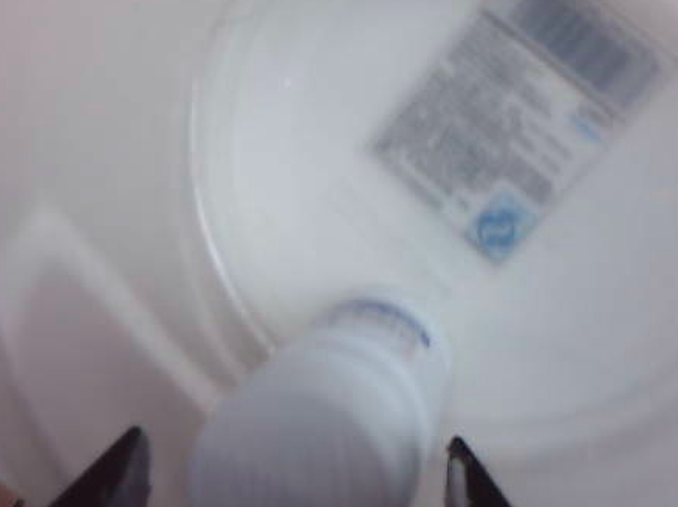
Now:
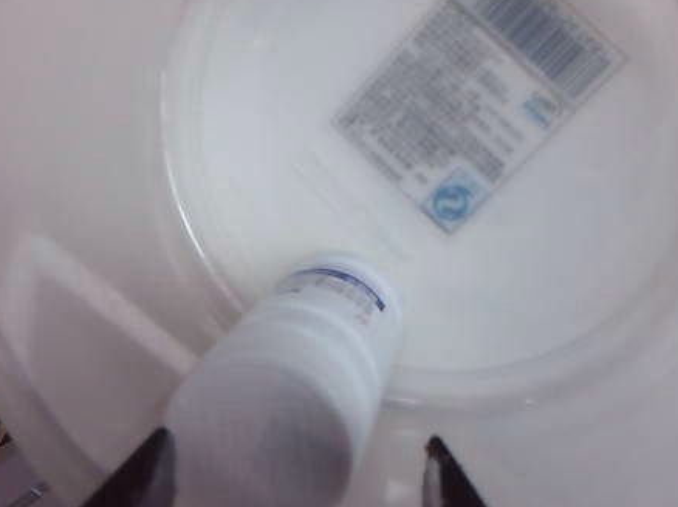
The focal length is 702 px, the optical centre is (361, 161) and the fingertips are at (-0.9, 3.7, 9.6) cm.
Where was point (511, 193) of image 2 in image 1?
[562, 217]
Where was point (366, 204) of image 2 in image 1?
[405, 234]
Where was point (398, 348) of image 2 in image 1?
[447, 393]
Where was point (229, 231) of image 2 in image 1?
[260, 265]
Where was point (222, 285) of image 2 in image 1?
[251, 321]
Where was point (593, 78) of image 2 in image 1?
[644, 86]
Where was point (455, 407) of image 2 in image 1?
[512, 457]
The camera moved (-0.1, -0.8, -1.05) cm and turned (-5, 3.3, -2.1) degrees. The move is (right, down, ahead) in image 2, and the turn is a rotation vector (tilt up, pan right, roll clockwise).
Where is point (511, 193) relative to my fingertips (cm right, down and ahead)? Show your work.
Same point in image 1: (562, 217)
Lens distortion: small
With the camera's turn undone = (562, 217) rotated by (5, -3.3, 2.1) degrees = (517, 162)
Shift in y = 162 − 193 = -31 px
Pixels from centre = 162 − 161 = 1 px
Depth = (focal length × move down − pixels from centre × move ahead) / shift = (702 × (-0.8) − 1 × (-1.05)) / (-31) = (-561.6 − (-1.05)) / (-31) = -560.55 / (-31) = 18.1 cm
Right of the camera = (x − centre x) × depth / focal length = (511 − 361) × 18.1 / 702 = 3.9 cm
Down from the camera = (y − centre y) × depth / focal length = (193 − 161) × 18.1 / 702 = 0.8 cm
Offset = (right, down, depth) − fingertips = (3.9, 0.8, 18.1) − (-0.9, 3.7, 9.6) = (4.8, -2.9, 8.5) cm
Would closing now pinch that exact spot? no
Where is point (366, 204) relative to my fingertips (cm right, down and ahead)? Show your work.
Same point in image 1: (405, 234)
Lens distortion: small
With the camera's turn undone = (405, 234) rotated by (5, -3.3, 2.1) degrees = (363, 173)
Shift in y = 173 − 204 = -31 px
Pixels from centre = 173 − 161 = 12 px
Depth = (focal length × move down − pixels from centre × move ahead) / shift = (702 × (-0.8) − 12 × (-1.05)) / (-31) = (-561.6 − (-12.6)) / (-31) = -549 / (-31) = 17.7 cm
Right of the camera = (x − centre x) × depth / focal length = (366 − 361) × 17.7 / 702 = 0.1 cm
Down from the camera = (y − centre y) × depth / focal length = (204 − 161) × 17.7 / 702 = 1.1 cm
Offset = (right, down, depth) − fingertips = (0.1, 1.1, 17.7) − (-0.9, 3.7, 9.6) = (1.0, -2.6, 8.1) cm
Would closing now pinch that exact spot? no
